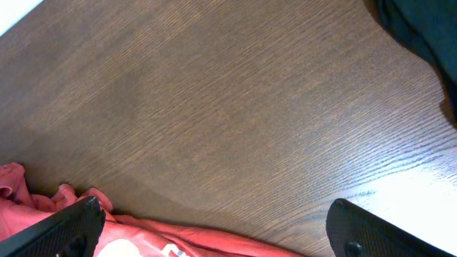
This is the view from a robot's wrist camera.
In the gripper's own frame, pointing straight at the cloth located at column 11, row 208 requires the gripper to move down.
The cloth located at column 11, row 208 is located 31.4 centimetres from the end effector's fingertips.
